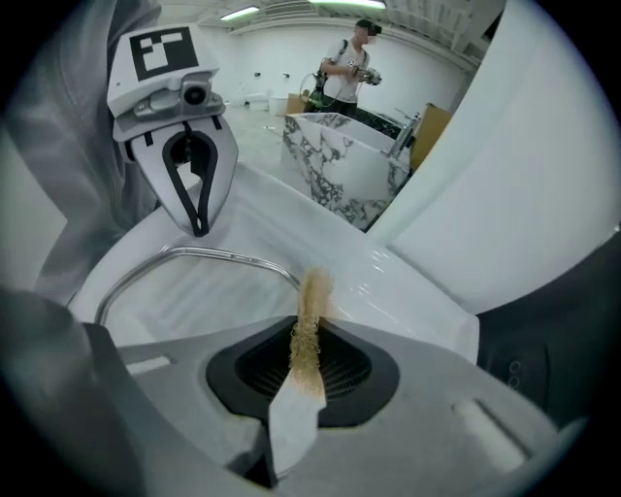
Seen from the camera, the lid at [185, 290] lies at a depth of 13 centimetres.
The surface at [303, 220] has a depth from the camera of 18 centimetres.
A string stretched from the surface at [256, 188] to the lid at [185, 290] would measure 16 centimetres.
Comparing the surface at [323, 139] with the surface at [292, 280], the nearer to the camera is the surface at [292, 280].
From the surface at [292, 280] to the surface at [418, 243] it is 18 centimetres.
